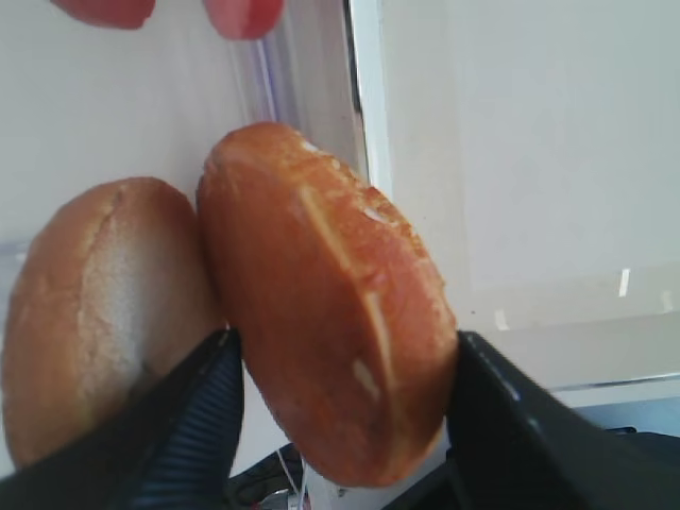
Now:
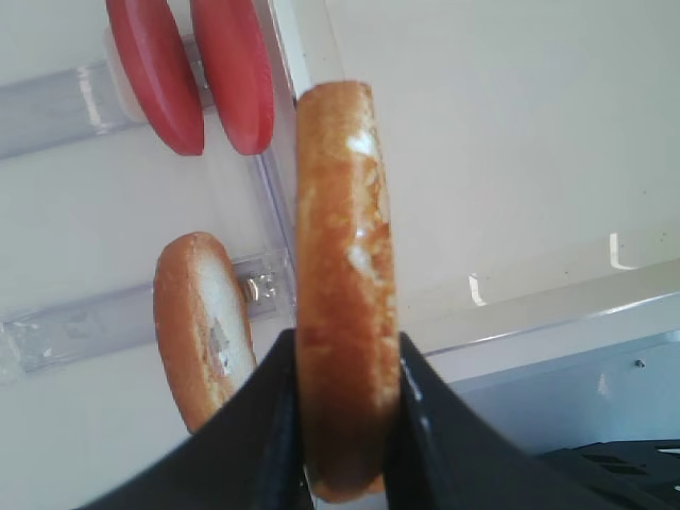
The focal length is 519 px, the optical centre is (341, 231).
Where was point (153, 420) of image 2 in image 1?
hidden
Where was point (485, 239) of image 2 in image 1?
[614, 227]
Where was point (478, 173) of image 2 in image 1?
[635, 119]
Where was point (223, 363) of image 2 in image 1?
hidden
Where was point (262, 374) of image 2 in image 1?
on the gripper
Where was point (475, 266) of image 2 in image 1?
[588, 265]
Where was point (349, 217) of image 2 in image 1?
moved
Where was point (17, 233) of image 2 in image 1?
out of view
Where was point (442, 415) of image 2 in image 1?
on the gripper
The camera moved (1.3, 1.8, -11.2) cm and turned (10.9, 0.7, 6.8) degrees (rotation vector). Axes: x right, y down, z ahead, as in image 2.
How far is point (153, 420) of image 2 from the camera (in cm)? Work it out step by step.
Same point in image 1: hidden, so can't triangulate
Estimated depth ≈ 30.7 cm
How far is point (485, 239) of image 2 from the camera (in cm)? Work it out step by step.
Same point in image 1: (614, 227)
Lens distortion: small
Corrected for the turn = (614, 227) rotated by (-10.9, -0.7, -6.8) degrees = (612, 294)
Parallax in x = 612 − 485 = 127 px
Pixels from centre = 612 − 341 = 271 px
Depth = (focal length × move right − pixels from centre × move ahead) / parallax = (519 × 1.3 − 271 × (-11.2)) / 127 = (674.7 − (-3035.2)) / 127 = 3709.9 / 127 = 29.2 cm
